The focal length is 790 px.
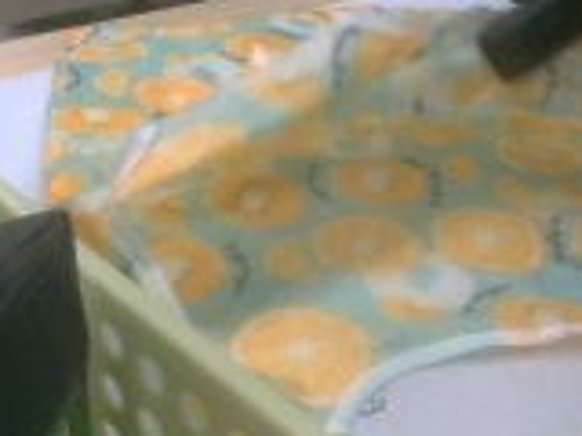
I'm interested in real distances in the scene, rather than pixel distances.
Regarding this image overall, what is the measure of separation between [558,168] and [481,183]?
42 mm

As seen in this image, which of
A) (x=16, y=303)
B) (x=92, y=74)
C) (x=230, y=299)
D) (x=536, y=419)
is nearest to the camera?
(x=16, y=303)

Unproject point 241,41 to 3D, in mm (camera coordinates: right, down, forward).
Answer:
(-31, -114, 512)

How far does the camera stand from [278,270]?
319 millimetres

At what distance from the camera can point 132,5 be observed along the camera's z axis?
71.88 inches

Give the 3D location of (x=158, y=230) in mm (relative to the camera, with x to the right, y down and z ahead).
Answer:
(-53, 5, 327)

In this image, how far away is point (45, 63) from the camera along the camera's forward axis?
518 mm

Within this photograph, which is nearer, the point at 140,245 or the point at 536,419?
the point at 536,419

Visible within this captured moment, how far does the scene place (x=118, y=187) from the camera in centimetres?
34.3

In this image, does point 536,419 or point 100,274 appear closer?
point 100,274

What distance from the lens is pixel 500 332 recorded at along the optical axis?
0.981ft

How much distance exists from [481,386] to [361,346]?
0.045 m

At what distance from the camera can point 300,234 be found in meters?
0.335

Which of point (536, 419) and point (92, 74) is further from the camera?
point (92, 74)

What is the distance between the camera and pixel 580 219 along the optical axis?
0.351 metres

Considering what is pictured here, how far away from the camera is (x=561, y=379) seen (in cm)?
28.0

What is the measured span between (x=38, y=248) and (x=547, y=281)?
26.9cm

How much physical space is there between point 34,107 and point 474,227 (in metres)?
0.247

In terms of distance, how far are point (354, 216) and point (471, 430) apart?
0.115 m

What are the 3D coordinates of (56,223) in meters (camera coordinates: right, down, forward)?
(-0.027, 0.001, 0.095)

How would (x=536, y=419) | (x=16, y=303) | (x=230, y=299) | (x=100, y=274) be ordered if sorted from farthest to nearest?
(x=230, y=299), (x=536, y=419), (x=100, y=274), (x=16, y=303)

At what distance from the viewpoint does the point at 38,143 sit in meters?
0.405

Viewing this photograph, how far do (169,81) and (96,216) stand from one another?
153 millimetres
